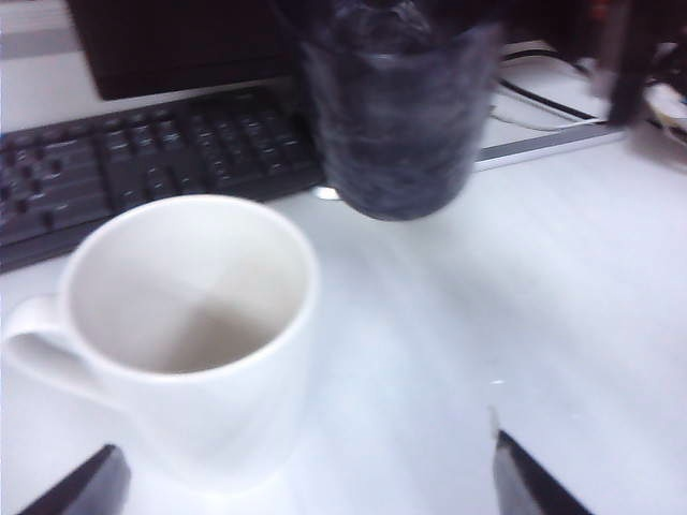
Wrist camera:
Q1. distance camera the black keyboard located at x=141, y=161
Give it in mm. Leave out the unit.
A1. 347

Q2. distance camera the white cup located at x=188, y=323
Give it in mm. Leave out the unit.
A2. 230

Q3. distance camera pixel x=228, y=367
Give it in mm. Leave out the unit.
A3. 145

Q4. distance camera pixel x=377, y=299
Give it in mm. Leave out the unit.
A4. 320

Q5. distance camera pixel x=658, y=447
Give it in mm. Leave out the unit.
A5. 266

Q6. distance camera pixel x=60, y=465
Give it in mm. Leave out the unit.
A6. 237

